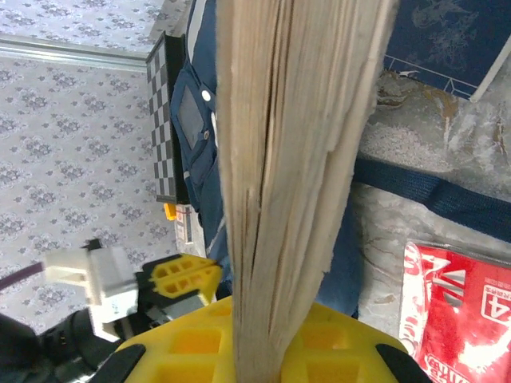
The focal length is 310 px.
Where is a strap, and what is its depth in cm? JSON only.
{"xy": [483, 213], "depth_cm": 20.0}
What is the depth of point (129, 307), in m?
0.245
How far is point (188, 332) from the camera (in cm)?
7.1
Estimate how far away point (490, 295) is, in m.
0.197
